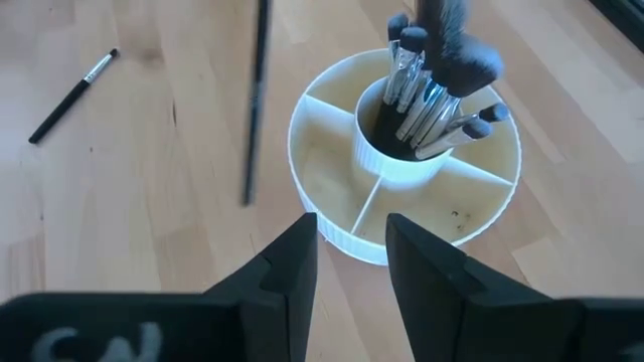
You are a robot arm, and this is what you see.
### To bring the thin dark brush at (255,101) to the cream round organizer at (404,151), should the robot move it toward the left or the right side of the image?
right

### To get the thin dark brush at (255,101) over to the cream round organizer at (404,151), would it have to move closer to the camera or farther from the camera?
closer

